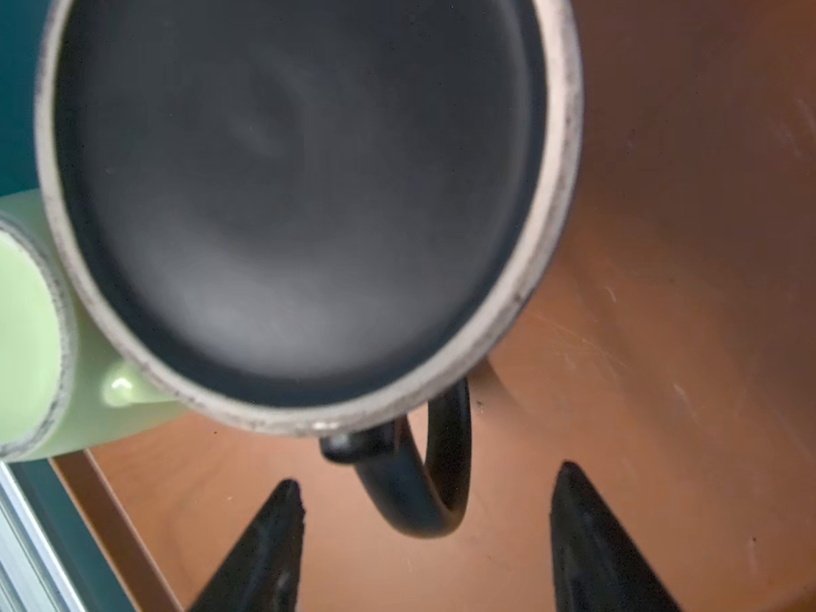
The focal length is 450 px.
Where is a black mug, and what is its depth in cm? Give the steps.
Position in the image: (308, 70)
Opposite edges: (45, 202), (569, 202)
Apparent span = 569 - 45 = 524 px
Actual span ≈ 8.4 cm
Depth = focal length · actual span / apparent span = 450 · 8.4 / 524 = 7.2 cm
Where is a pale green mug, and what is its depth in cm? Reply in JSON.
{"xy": [25, 387], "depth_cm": 11.0}
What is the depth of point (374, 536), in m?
0.202
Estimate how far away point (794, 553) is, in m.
0.161
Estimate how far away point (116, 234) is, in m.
0.078
